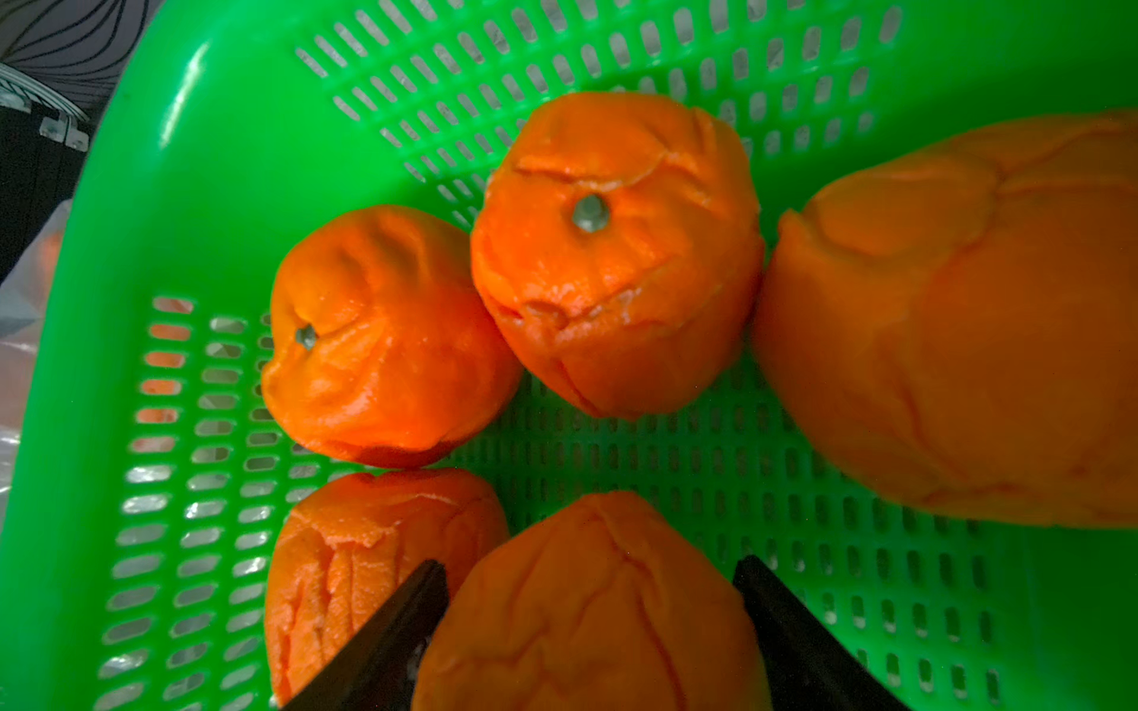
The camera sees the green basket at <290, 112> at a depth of 4.6 inches.
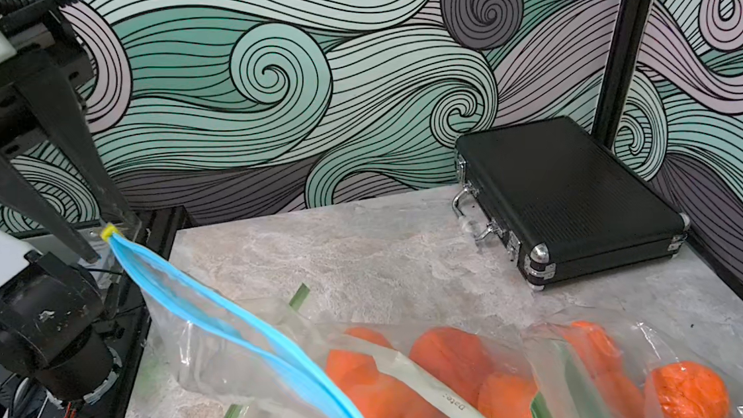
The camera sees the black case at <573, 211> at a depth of 22.7 inches.
